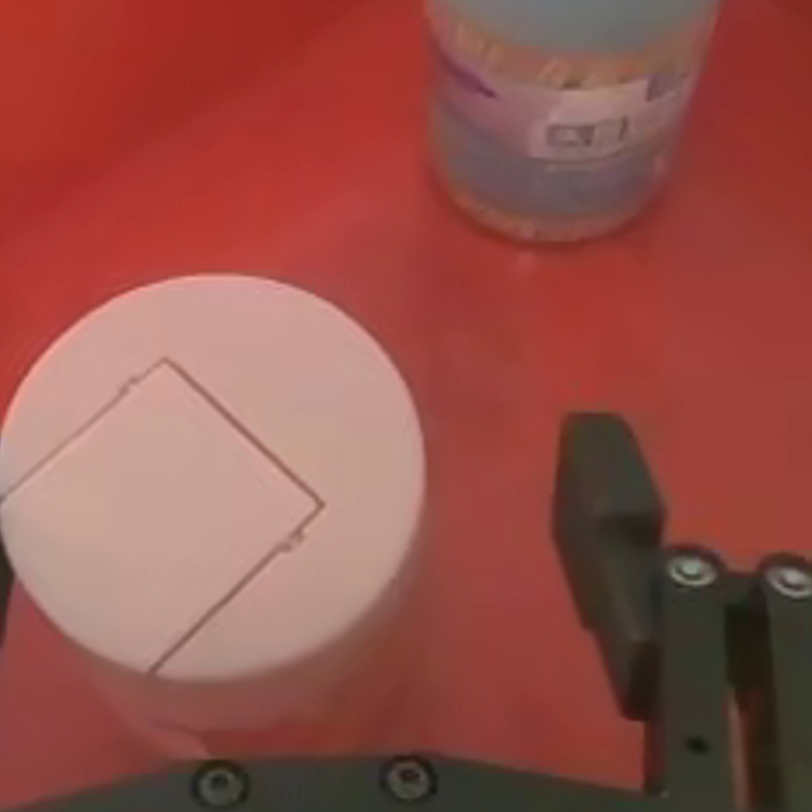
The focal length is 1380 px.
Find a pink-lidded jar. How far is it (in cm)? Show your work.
Location: (208, 509)
Opposite edges: (1, 516), (421, 516)
Size in pixels = 421 - 1 = 420 px
Physical size ≈ 4.8 cm
Distance from the camera = focal length * physical size / size in pixels = 1380 * 4.8 / 420 = 15.8 cm
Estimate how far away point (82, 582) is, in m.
0.153
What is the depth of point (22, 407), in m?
0.164
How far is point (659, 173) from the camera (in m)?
0.241
